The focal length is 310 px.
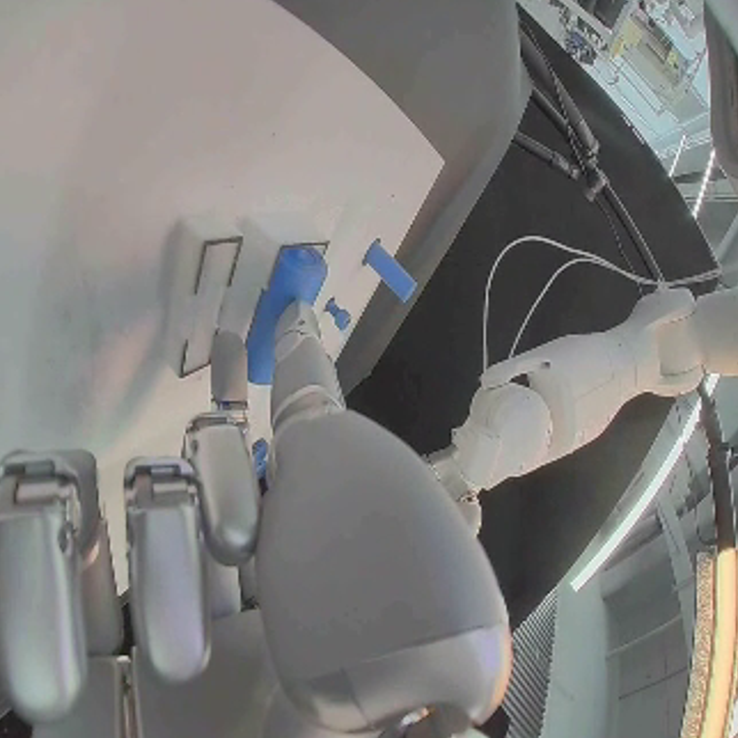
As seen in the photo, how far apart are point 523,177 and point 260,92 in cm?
68.5

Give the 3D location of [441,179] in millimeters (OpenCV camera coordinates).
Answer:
(81, -158, 311)

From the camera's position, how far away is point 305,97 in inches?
4.02

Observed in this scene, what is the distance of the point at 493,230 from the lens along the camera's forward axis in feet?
2.122

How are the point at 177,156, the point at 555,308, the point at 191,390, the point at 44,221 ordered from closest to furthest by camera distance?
the point at 44,221 → the point at 177,156 → the point at 191,390 → the point at 555,308

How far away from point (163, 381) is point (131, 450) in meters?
0.039

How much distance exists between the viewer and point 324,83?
0.344ft

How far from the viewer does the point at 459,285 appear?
0.696 metres

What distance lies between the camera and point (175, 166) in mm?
74

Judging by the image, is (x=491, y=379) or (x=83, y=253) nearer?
(x=83, y=253)

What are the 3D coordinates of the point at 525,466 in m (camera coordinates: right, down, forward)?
(0.178, 0.080, 0.323)

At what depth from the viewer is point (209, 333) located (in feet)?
0.383

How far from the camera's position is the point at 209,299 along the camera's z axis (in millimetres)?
105

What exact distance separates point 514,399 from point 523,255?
16.69 inches

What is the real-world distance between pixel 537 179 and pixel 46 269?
764mm

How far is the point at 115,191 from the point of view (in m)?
0.060

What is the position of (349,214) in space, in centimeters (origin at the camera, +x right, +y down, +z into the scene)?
(-1.0, -7.7, 18.7)

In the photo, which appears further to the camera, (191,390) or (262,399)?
(262,399)

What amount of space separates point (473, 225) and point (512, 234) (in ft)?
0.281

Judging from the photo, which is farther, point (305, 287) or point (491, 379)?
point (491, 379)

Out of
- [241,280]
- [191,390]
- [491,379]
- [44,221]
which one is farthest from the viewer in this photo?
[491,379]

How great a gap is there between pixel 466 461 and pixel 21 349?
0.377 metres

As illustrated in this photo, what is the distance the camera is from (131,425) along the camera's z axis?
0.381 ft
